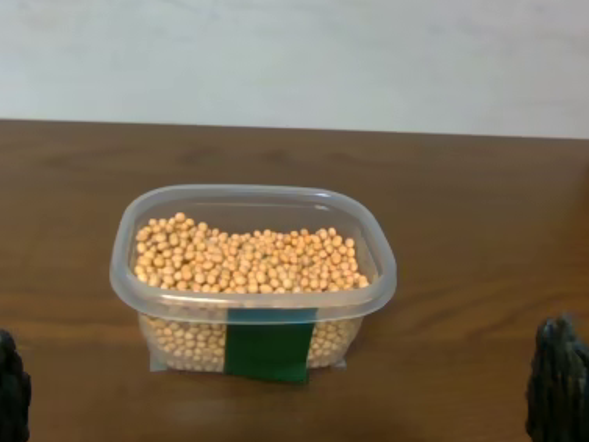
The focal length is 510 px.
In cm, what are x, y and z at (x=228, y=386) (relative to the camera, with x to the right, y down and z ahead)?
(-3.8, 9.6, 29.5)

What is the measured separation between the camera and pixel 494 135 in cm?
67.7

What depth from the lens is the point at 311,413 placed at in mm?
288

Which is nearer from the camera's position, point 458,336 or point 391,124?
point 458,336

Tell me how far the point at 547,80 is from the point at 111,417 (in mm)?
636

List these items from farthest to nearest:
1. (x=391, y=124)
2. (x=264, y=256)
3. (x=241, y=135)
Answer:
1. (x=391, y=124)
2. (x=241, y=135)
3. (x=264, y=256)

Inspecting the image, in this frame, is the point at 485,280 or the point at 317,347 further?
the point at 485,280

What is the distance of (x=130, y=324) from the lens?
1.073ft

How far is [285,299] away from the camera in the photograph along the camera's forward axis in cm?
25.8

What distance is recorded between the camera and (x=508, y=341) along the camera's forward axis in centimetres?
35.3

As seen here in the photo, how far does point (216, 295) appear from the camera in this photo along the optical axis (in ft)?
0.832

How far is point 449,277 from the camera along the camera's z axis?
40.7 cm

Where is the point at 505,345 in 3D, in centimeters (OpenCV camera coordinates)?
(14.0, 8.3, 34.8)

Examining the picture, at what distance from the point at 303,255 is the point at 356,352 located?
7.2cm

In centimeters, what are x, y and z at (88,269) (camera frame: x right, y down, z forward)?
(-15.2, 3.6, 36.7)

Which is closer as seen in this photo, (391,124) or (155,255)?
(155,255)

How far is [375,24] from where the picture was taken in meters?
0.576

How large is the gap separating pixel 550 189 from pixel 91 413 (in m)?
0.501

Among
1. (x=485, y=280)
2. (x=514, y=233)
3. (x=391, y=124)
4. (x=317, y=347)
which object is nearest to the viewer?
(x=317, y=347)

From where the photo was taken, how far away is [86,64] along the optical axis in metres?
0.545

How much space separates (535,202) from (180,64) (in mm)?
408

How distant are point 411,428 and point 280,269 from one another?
0.113 meters

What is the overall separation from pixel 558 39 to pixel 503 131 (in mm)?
126
